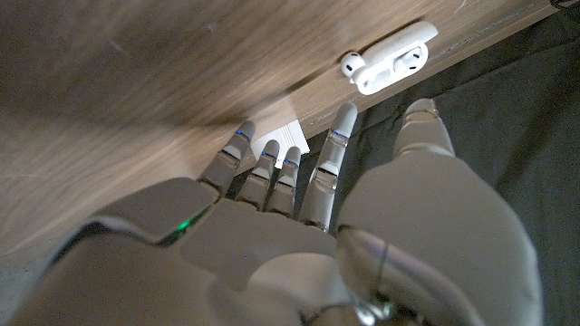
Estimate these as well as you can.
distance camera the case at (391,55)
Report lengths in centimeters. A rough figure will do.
15 cm.
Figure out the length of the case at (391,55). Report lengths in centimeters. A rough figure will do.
7 cm.
